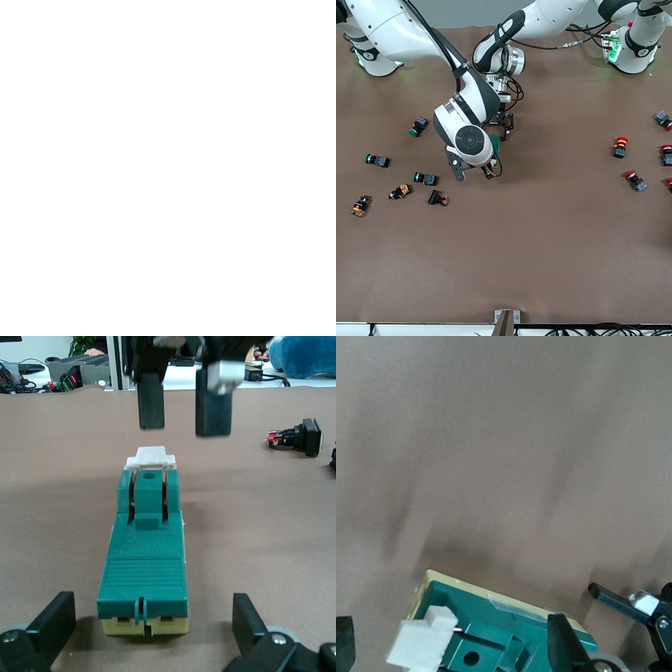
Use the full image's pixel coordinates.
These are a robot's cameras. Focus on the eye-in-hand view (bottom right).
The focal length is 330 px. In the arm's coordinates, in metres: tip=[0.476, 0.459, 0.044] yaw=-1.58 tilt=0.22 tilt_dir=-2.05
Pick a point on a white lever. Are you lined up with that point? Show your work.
White lever: pixel (421, 643)
Going straight down, the gripper lands at: (451, 621)
Offset right in the image ~ -0.015 m
Offset up in the image ~ -0.008 m
Image right, in the arm's axes = (cos(yaw), sin(yaw)) = (cos(-1.58), sin(-1.58)) = (-0.009, -1.000)
Image up, in the arm's axes = (-sin(yaw), cos(yaw)) = (1.000, -0.009)
Move = offset right * image right + offset up * image up = -0.015 * (-0.009, -1.000) + (-0.008) * (1.000, -0.009) = (-0.008, 0.015) m
Goal = tip + move = (0.476, 0.459) + (-0.008, 0.015) = (0.468, 0.474) m
Length of the move = sqrt((-0.008)**2 + 0.015**2) = 0.017 m
Lined up (within 0.02 m)? 0.017 < 0.02, so yes
